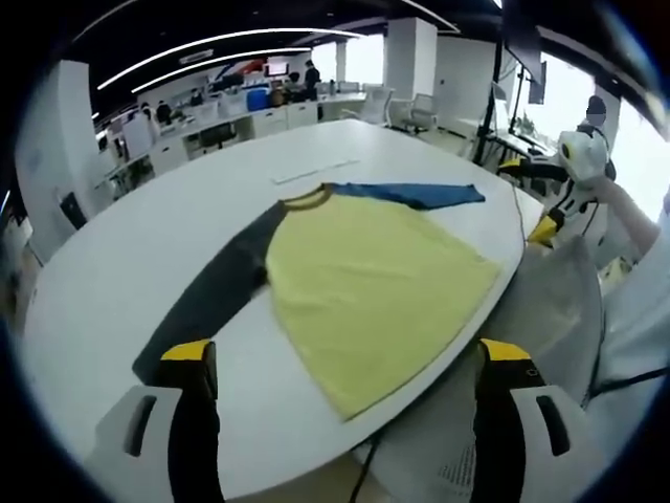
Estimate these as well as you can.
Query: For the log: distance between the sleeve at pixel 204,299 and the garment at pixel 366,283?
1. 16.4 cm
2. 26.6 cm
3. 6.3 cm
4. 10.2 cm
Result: 2
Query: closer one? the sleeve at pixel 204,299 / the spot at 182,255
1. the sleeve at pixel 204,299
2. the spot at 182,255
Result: 1
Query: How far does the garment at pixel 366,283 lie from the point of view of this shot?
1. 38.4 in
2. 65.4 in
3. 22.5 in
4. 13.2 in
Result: 4
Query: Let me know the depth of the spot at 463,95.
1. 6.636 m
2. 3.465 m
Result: 2
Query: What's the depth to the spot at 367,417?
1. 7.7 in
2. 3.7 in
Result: 1
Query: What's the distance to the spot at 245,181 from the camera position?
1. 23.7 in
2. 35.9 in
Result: 1
